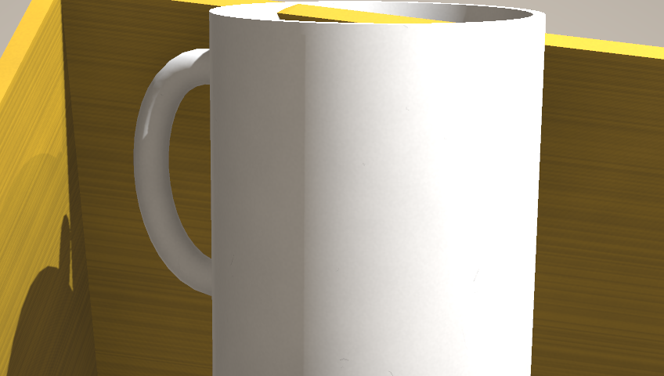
distance from camera to the mug @ (359,189)? Roughly is fine. The camera is 290 millimeters from the mug @ (359,189).
I'd like to know which is nearer the camera: the surface at (550,17) or the surface at (231,210). The nearer one is the surface at (231,210).
Depth reading at the surface at (207,46)? Roughly is fine. Depth: 362 millimeters.
Estimate how far the surface at (231,210) lies from the surface at (550,17) in the physical scene. Roughly is fine. Close to 2052 millimeters.
Tell me the distance from the camera to the surface at (14,227). Roughly is fine. Maybe 341 millimeters.
In three-dimensional space, how far apart are the surface at (246,9) and the mug @ (359,189)? Roughly is fine. approx 76 millimeters
